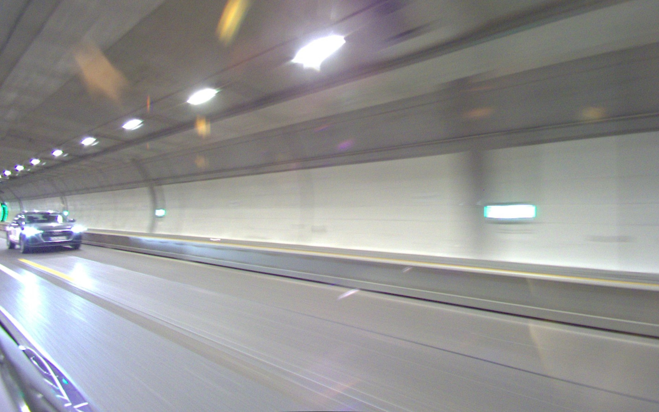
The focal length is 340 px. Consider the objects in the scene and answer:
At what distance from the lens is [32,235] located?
45.4 ft

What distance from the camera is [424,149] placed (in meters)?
10.3

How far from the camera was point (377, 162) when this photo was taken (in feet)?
37.5

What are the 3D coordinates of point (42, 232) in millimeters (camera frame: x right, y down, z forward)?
(-11529, 1115, 13984)

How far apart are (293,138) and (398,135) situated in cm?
428

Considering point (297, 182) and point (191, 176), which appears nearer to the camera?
point (297, 182)

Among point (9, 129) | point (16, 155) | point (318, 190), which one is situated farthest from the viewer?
point (16, 155)

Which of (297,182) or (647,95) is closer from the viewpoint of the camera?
(647,95)

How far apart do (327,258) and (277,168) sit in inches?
216

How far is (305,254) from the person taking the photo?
36.4 ft

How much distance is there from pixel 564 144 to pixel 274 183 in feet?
33.9

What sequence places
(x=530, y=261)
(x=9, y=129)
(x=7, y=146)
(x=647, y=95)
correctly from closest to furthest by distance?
(x=647, y=95), (x=530, y=261), (x=9, y=129), (x=7, y=146)

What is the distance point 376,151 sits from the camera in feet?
37.0

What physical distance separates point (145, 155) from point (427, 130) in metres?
16.6

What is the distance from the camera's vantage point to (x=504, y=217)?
30.1 ft

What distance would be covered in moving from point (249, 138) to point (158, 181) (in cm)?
978

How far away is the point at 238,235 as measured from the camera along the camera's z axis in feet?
53.4

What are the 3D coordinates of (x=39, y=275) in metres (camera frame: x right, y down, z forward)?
(-6.73, 1.63, 8.09)

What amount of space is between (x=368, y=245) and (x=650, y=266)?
696cm

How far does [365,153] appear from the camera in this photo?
11.6 metres

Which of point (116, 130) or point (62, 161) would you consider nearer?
point (116, 130)

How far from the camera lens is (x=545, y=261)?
27.5ft

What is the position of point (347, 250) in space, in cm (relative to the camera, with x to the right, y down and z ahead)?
(80, 153, 1169)
